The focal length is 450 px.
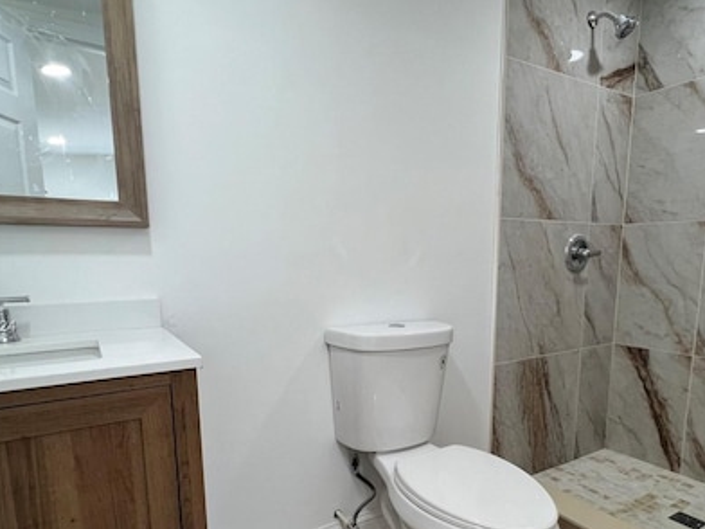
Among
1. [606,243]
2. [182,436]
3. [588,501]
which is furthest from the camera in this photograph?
[606,243]

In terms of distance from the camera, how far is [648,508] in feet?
5.20

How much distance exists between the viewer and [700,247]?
71.5 inches

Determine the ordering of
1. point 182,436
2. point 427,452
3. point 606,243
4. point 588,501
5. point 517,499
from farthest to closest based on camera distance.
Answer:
point 606,243 > point 588,501 > point 427,452 > point 517,499 > point 182,436

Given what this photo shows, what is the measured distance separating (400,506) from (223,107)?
115 centimetres

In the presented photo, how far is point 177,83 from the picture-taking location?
4.02 feet

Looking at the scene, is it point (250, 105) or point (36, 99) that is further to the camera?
point (250, 105)

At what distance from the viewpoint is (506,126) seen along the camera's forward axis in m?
1.72

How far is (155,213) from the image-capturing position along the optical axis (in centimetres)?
119

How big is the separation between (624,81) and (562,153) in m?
0.49

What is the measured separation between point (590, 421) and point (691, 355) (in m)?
0.51

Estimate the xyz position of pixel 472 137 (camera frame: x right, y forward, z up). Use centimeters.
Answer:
(42, 168, 43)

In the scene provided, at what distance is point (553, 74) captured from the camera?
1827 mm

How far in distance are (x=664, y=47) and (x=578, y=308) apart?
3.65 ft

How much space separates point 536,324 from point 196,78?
1480 millimetres

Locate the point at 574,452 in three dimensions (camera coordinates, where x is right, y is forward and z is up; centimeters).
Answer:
(102, 197, -87)

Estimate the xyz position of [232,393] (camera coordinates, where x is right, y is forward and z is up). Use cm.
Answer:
(-34, 128, -38)

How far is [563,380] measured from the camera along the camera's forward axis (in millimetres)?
1916

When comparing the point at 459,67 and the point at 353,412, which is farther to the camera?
the point at 459,67

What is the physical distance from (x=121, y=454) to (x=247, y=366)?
1.85 ft

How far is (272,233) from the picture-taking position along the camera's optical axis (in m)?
1.34

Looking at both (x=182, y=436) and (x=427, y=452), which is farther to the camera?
(x=427, y=452)

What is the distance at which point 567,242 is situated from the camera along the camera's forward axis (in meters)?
1.89
